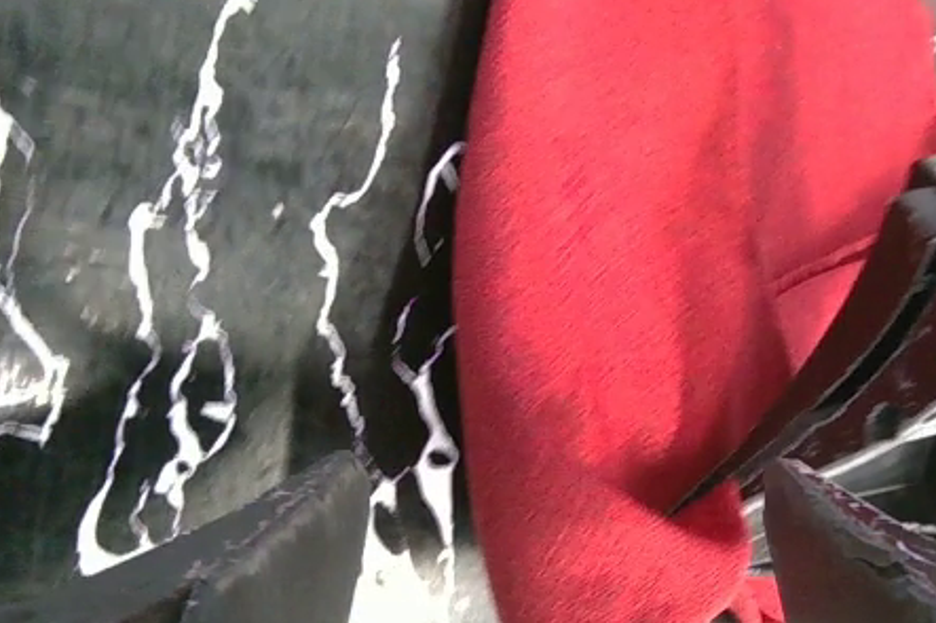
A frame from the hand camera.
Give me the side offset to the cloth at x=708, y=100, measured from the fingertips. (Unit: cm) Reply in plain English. 3 cm to the right to line up with the cloth at x=708, y=100.
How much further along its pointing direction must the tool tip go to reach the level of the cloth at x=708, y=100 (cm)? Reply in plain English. 11 cm along the approach axis.
